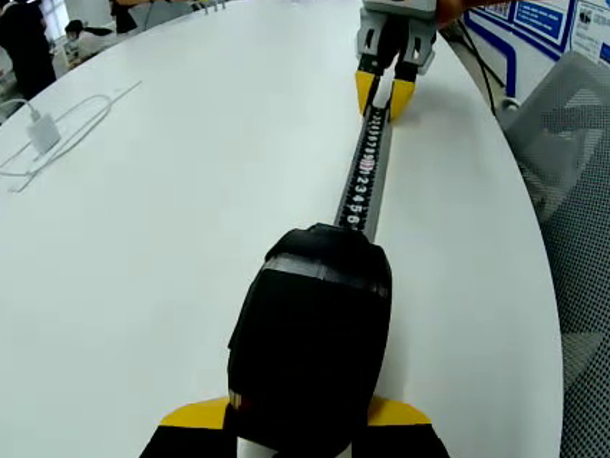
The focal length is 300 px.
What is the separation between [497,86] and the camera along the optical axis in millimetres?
2315

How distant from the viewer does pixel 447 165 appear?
0.856ft

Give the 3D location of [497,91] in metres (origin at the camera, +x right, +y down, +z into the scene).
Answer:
(1.788, -1.345, 2.235)

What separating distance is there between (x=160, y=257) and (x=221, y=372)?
0.312 feet

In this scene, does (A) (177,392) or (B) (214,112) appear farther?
(B) (214,112)

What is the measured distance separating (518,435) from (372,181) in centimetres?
20.4

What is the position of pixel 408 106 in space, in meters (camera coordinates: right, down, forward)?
(0.126, -0.153, 0.340)

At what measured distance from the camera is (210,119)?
323 millimetres

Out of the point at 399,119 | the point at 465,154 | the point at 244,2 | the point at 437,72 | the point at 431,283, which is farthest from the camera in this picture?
the point at 244,2

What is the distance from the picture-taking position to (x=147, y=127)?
329mm

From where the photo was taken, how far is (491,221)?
0.215 meters

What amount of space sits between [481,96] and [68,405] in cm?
59.2

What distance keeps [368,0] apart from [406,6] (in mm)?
40

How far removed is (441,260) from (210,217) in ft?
0.550

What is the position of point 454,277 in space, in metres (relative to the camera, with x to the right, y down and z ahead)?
(0.098, 0.030, 0.181)

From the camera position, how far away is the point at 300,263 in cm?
8.3

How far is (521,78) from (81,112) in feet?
9.830

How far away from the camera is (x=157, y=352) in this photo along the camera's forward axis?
151mm

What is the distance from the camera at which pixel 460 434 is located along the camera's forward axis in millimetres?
116

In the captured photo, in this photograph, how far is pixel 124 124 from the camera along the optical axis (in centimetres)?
34.5

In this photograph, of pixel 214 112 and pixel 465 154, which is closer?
pixel 465 154

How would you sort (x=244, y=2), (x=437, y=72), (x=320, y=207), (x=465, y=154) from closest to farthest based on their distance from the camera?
(x=320, y=207)
(x=465, y=154)
(x=437, y=72)
(x=244, y=2)

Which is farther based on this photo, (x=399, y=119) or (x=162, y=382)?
(x=399, y=119)
